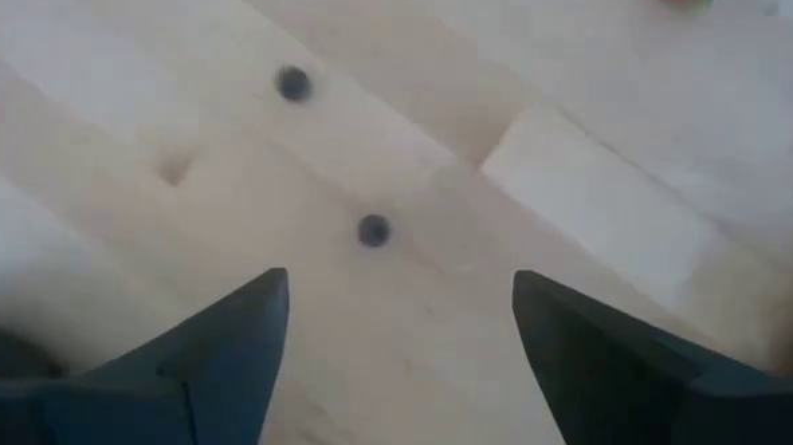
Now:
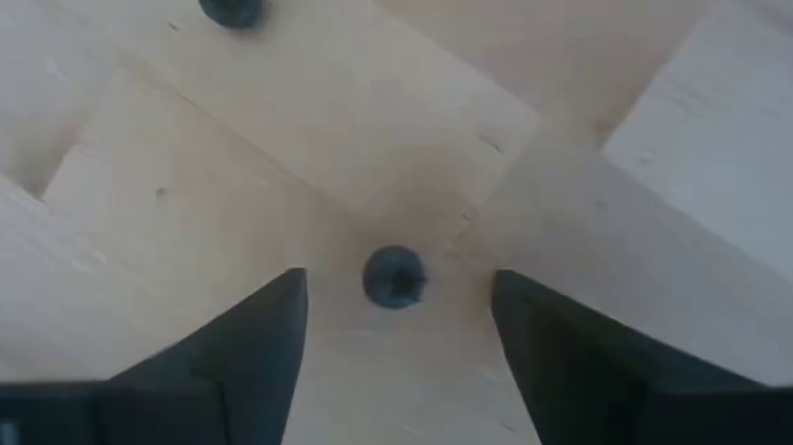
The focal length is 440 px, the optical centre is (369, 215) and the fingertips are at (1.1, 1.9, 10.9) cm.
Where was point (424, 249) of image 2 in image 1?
[390, 216]
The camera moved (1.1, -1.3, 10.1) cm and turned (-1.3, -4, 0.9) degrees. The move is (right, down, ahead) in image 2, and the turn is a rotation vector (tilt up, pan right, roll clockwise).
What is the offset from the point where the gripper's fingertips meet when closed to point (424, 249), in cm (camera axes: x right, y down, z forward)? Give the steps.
Same point in image 1: (390, 216)
Lens distortion: small
Without the rotation = (390, 216) rotated by (1.3, 4, -0.9) degrees = (421, 205)
Parallax in y = 205 − 249 = -44 px
Pixels from centre = 205 − 215 = -10 px
Depth = (focal length × move down − pixels from centre × move ahead) / parallax = (440 × (-1.3) − (-10) × 10.1) / (-44) = (-572 − (-101)) / (-44) = -471 / (-44) = 10.7 cm
Right of the camera = (x − centre x) × depth / focal length = (424 − 369) × 10.7 / 440 = 1.3 cm
Down from the camera = (y − centre y) × depth / focal length = (249 − 215) × 10.7 / 440 = 0.8 cm
Offset = (right, down, depth) − fingertips = (1.3, 0.8, 10.7) − (1.1, 1.9, 10.9) = (0.2, -1.1, -0.2) cm
Between the fingers? maybe
